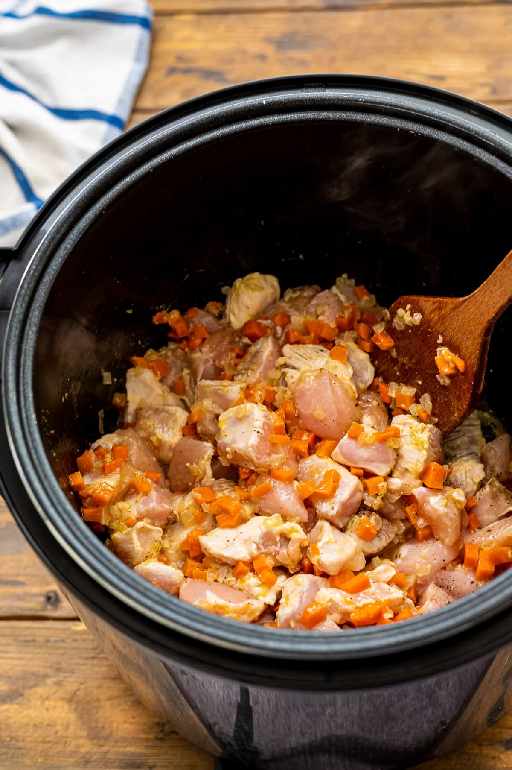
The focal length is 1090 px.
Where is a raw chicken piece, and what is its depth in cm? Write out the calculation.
Pixel: (256, 541)
Edges: (201, 543), (306, 539)
Span in the image = sqrt((306 - 201)^2 + (543 - 539)^2) = 105 px
Actual span: about 4.4 cm
Depth = focal length * actual span / span in the image = 1090 * 4.4 / 105 = 45.7 cm
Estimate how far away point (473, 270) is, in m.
0.500
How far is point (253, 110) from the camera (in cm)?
45.5
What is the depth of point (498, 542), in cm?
45.6
